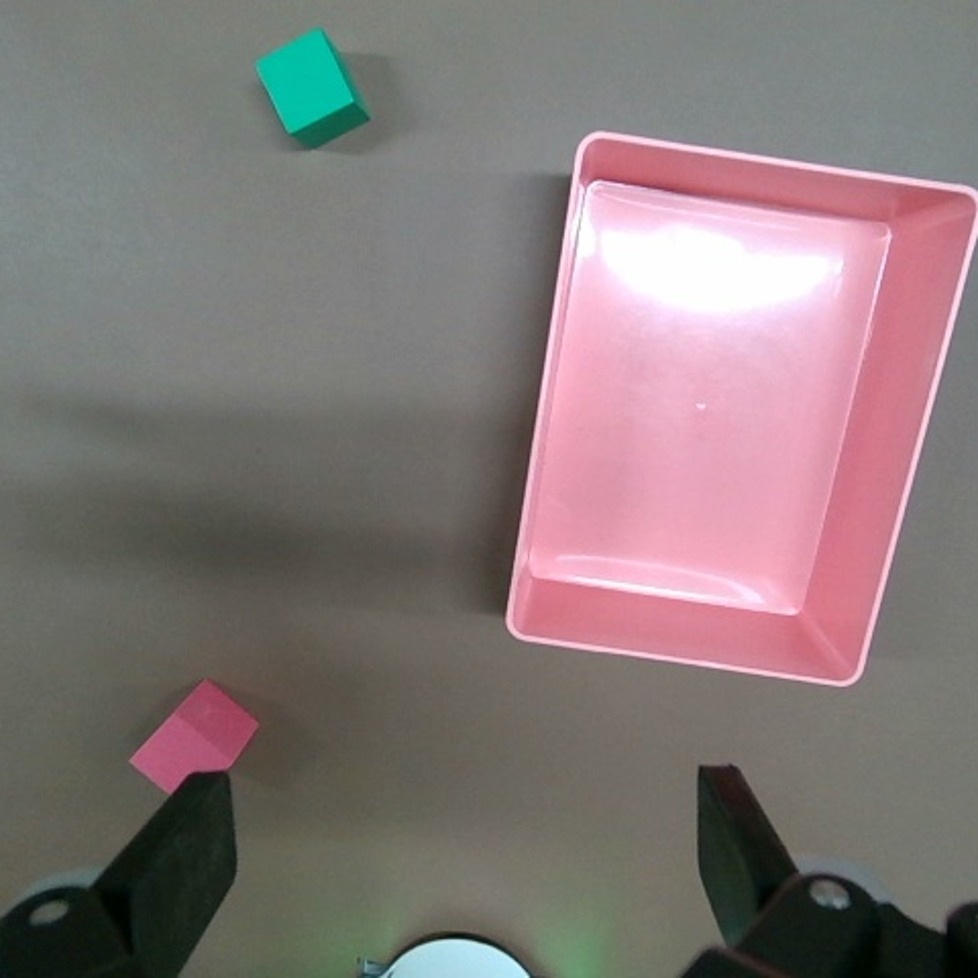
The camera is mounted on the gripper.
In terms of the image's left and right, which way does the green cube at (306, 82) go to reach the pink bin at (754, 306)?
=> right
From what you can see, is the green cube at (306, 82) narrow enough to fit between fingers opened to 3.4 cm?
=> no
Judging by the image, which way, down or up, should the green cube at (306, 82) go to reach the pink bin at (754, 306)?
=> down
